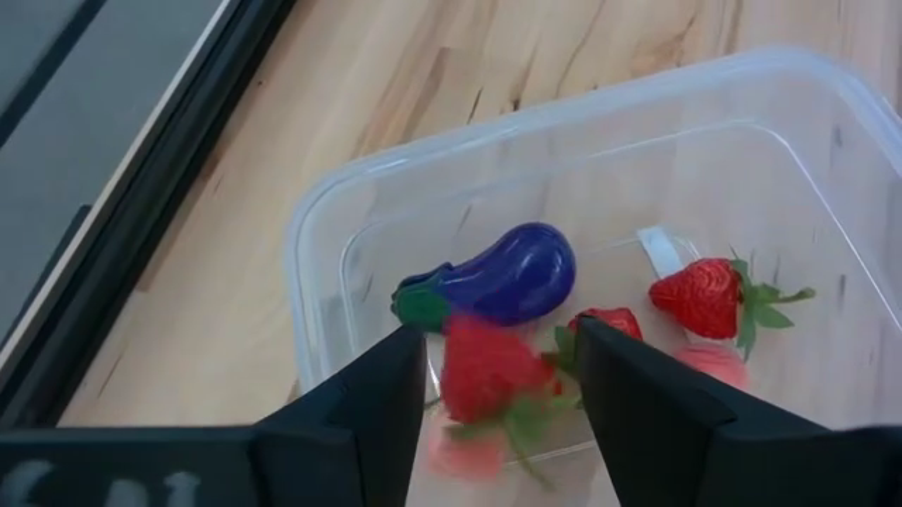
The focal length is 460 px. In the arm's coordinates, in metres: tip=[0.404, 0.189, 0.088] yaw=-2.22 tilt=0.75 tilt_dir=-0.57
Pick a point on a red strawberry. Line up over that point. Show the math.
Red strawberry: at (492, 369)
Going straight down, the gripper lands at: (497, 375)
Offset right in the image: about -0.002 m
Offset up in the image: about 0.002 m
Image right, in the arm's axes = (cos(yaw), sin(yaw)) = (cos(-2.22), sin(-2.22)) = (-0.605, -0.797)
Image up, in the arm's axes = (-sin(yaw), cos(yaw)) = (0.797, -0.605)
Move = offset right * image right + offset up * image up = -0.002 * (-0.605, -0.797) + 0.002 * (0.797, -0.605) = (0.003, 0.000) m
New position = tip + move = (0.404, 0.189) + (0.003, 0.000) = (0.407, 0.189) m
Distance to move = sqrt(0.003^2 + 0.000^2) = 0.003 m
Already lined up (within 0.02 m)? 0.003 < 0.02, so yes
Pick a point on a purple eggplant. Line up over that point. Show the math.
Purple eggplant: at (506, 276)
Going straight down, the gripper lands at: (497, 375)
Offset right in the image: about 0.004 m
Offset up in the image: about 0.037 m
Image right, in the arm's axes = (cos(yaw), sin(yaw)) = (cos(-2.22), sin(-2.22)) = (-0.605, -0.797)
Image up, in the arm's axes = (-sin(yaw), cos(yaw)) = (0.797, -0.605)
Move = offset right * image right + offset up * image up = 0.004 * (-0.605, -0.797) + 0.037 * (0.797, -0.605) = (0.027, -0.026) m
New position = tip + move = (0.404, 0.189) + (0.027, -0.026) = (0.431, 0.163) m
Distance to move = sqrt(0.027^2 + (-0.026)^2) = 0.037 m
Already lined up (within 0.02 m)? 0.037 >= 0.02, so no
